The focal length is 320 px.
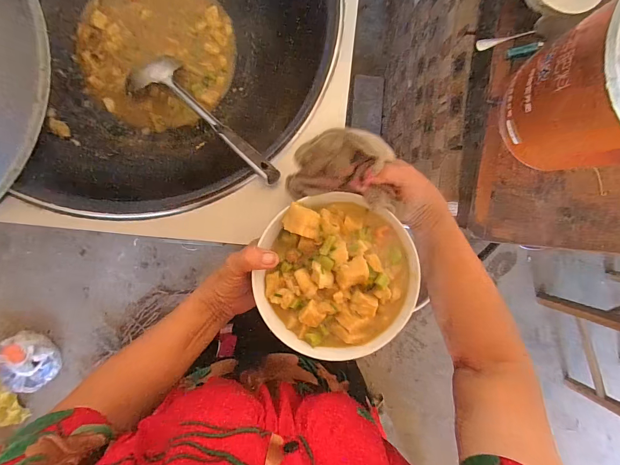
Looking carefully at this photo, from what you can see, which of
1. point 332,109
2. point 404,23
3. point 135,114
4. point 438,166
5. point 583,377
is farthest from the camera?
point 583,377

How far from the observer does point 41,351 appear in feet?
3.350

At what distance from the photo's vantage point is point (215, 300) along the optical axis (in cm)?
35.3

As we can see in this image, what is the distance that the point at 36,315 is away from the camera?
1.063 m

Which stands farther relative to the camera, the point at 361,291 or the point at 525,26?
the point at 525,26

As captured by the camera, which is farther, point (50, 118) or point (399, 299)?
point (50, 118)

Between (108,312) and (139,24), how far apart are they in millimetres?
910

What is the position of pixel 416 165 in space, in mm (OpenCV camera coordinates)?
(293, -185, 880)

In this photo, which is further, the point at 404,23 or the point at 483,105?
the point at 404,23

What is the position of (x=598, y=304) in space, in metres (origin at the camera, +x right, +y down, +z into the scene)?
(1.222, 0.306, 1.356)

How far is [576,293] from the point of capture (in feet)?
4.484

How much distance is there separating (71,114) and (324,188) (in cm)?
51.5

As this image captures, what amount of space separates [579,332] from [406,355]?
0.655 m

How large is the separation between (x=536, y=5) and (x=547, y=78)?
0.157 m

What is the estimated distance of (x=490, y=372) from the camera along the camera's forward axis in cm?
32.2

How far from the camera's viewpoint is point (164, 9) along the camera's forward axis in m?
0.596

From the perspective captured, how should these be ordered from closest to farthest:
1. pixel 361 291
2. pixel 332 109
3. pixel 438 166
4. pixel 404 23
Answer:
1. pixel 361 291
2. pixel 332 109
3. pixel 438 166
4. pixel 404 23

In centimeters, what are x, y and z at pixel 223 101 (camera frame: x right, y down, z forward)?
(-16.9, -25.6, 62.3)

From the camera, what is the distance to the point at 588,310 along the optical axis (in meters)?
1.153

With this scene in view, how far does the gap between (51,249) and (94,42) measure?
769 mm

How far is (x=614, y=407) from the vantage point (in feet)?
3.841

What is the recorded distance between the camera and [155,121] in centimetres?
60.5

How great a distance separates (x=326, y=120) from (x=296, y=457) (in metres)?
0.432
